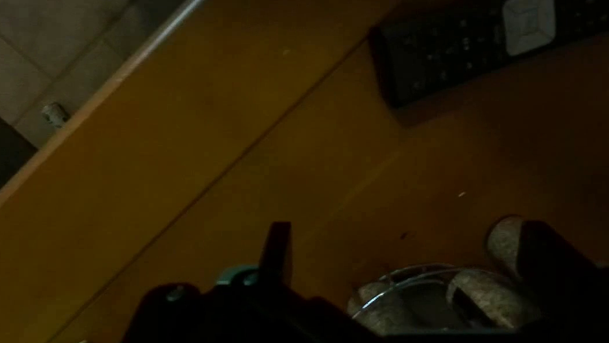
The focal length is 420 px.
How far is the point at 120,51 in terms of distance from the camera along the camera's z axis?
1080 millimetres

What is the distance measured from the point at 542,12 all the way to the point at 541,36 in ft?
0.049

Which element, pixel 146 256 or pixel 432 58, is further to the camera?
pixel 146 256

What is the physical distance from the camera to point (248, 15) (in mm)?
260

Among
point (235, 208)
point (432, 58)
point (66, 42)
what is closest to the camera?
point (432, 58)

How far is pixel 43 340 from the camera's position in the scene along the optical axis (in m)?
0.316

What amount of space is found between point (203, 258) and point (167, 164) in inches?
2.93

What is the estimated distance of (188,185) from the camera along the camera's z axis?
0.291 m

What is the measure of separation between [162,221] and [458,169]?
21.8cm

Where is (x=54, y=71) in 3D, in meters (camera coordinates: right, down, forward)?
(-0.604, -0.242, 1.072)

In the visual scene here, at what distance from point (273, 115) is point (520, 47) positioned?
0.552 ft

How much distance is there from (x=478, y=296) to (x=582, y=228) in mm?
122

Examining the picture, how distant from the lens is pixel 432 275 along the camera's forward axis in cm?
33.8

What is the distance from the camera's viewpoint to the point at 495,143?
312 mm

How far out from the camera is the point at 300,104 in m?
0.284

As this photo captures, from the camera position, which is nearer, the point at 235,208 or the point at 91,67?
the point at 235,208

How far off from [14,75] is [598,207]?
121.1 cm

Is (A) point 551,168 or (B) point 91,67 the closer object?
(A) point 551,168

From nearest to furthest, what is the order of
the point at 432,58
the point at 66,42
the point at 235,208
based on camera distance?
the point at 432,58 → the point at 235,208 → the point at 66,42

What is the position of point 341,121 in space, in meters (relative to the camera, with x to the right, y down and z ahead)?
(0.026, -0.034, 0.291)

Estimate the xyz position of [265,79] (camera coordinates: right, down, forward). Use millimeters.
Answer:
(-25, -59, 274)

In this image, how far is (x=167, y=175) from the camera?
11.30 inches

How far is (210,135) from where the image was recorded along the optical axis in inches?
11.09
